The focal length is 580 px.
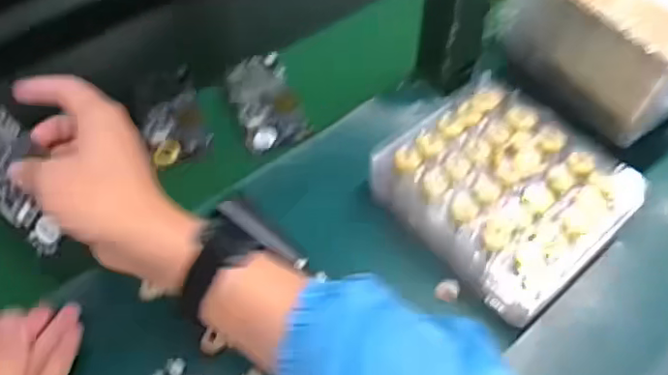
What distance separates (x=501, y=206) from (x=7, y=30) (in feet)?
1.51

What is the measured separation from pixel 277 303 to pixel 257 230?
7.3 centimetres

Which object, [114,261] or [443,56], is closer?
[114,261]

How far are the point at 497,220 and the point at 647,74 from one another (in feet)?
0.49

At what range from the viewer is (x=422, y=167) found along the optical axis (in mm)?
468

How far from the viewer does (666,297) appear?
47.1 centimetres

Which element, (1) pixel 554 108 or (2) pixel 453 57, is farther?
(1) pixel 554 108

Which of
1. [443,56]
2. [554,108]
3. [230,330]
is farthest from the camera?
[554,108]

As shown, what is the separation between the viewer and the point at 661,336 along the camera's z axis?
1.464ft

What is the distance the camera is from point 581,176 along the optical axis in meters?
0.46

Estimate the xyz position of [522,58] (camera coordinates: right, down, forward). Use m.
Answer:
(0.195, -0.134, 0.604)

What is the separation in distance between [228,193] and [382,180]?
135 mm

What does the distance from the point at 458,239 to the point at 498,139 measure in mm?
95

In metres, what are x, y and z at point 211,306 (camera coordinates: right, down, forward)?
(-0.074, 0.072, 0.353)

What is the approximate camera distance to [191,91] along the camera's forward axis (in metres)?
0.60

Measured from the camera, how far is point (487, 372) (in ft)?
1.02

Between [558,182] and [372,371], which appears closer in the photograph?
[372,371]

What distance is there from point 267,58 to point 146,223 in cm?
31.3

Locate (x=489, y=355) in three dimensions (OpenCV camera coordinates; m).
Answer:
(0.086, 0.093, 0.321)

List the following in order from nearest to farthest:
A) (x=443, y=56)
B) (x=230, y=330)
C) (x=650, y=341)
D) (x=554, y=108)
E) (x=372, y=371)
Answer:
(x=372, y=371) < (x=230, y=330) < (x=650, y=341) < (x=443, y=56) < (x=554, y=108)

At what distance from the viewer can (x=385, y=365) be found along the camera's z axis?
0.31m

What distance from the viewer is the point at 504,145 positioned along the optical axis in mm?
479

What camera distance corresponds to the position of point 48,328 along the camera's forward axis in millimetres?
411
